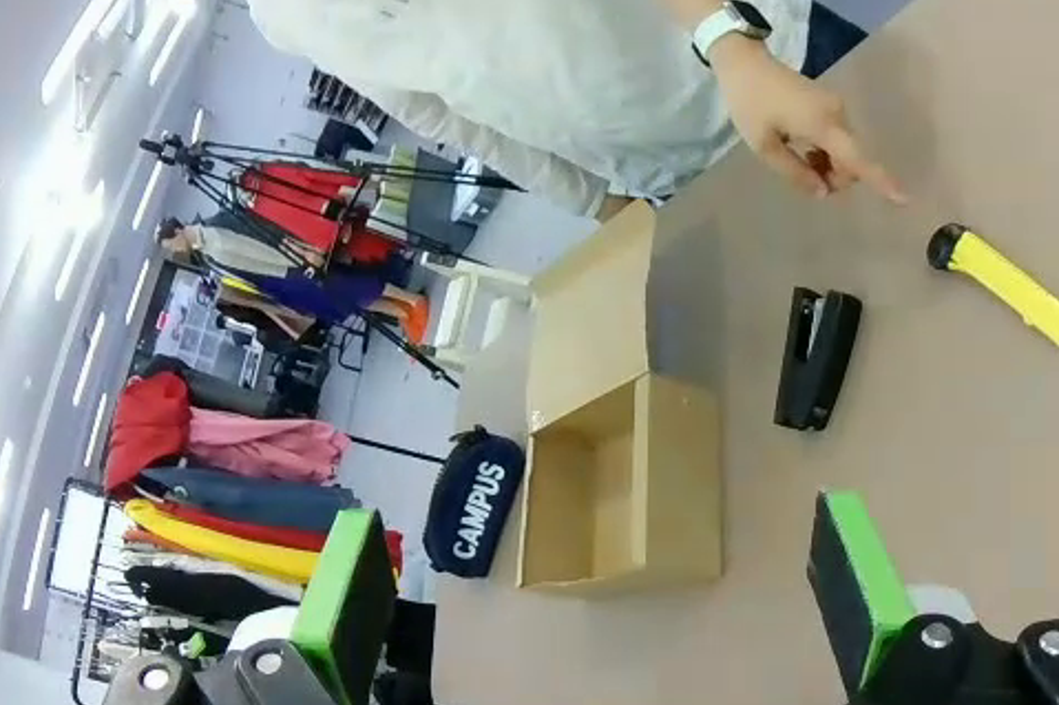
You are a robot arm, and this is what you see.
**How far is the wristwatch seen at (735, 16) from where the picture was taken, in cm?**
~61.8 cm

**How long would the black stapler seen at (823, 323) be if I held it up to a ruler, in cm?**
~11.1 cm

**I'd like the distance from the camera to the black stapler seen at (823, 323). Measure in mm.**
~631 mm

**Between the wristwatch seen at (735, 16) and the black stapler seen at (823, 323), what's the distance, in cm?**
~26.0 cm

